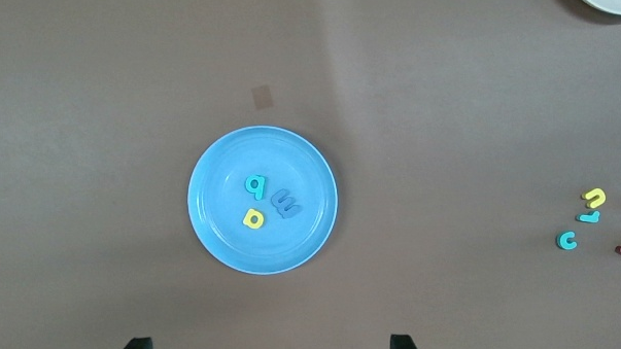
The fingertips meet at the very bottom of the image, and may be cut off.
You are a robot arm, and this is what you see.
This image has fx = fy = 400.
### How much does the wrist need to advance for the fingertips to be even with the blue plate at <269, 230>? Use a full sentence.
Along where the gripper points, the separation between its tips and the blue plate at <269, 230> is 38.5 centimeters.

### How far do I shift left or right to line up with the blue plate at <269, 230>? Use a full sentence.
I need to move sideways to line up with the blue plate at <269, 230>, and the move is 3.1 centimeters left.

